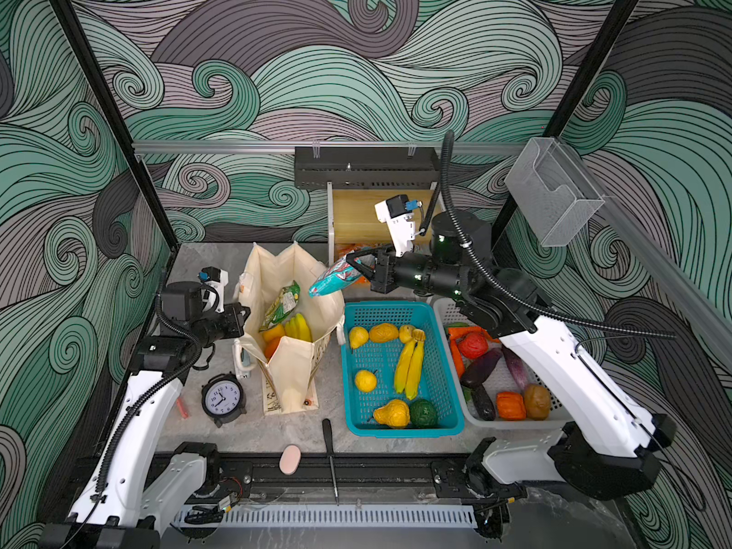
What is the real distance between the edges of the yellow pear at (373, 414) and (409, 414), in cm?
8.5
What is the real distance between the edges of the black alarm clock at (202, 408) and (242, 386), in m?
0.108
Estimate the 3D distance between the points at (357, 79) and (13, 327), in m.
0.921
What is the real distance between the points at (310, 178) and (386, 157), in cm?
24.7
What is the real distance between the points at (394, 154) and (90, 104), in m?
0.802
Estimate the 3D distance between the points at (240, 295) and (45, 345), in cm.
41.3
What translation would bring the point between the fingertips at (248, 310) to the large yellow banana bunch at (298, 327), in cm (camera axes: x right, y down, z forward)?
10.3, 6.6, 16.9
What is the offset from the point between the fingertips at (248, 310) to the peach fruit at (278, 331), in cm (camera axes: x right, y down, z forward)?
4.7, 7.9, 17.6
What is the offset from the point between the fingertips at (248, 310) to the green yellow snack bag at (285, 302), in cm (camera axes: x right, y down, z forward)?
6.7, -0.2, 18.8
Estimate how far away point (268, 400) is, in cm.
86.8
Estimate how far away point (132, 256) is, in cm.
102.0
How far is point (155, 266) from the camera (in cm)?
116.1
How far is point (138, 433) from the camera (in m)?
0.430
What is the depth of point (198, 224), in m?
1.218
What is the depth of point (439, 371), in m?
0.837
